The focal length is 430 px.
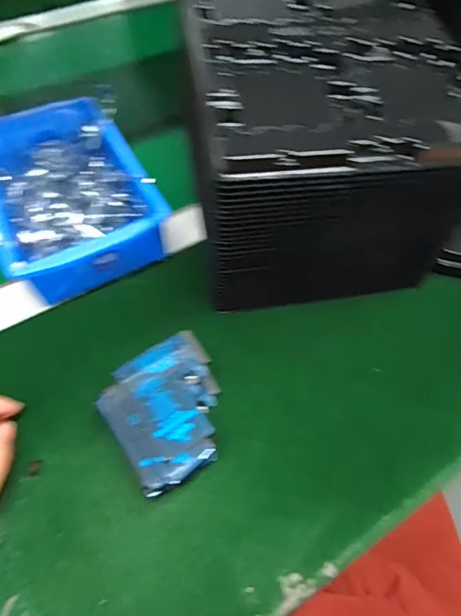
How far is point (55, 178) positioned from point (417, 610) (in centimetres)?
50.3

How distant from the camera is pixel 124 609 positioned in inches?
11.34

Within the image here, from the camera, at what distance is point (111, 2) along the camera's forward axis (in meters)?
0.673

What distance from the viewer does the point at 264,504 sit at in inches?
12.20

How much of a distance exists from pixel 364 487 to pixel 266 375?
0.110m

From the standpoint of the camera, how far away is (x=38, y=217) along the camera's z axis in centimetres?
39.8

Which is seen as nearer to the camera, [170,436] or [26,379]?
[170,436]

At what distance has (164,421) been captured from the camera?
0.969 ft

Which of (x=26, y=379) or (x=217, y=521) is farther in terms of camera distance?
(x=26, y=379)

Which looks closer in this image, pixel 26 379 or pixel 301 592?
pixel 301 592

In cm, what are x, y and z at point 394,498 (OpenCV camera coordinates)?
(12.0, 13.9, 31.5)

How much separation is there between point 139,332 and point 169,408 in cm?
10.4

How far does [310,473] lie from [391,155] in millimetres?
233

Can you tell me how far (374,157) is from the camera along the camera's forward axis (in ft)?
0.893

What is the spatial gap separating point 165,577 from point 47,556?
0.258ft

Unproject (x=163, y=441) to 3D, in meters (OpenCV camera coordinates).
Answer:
(-0.044, 0.087, 0.289)

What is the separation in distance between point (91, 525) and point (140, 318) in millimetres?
163

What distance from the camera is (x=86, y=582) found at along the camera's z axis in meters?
0.292

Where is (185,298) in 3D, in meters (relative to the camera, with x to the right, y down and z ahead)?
(-0.041, -0.009, 0.399)

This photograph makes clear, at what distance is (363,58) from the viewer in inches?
13.01

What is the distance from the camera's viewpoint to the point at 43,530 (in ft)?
0.994
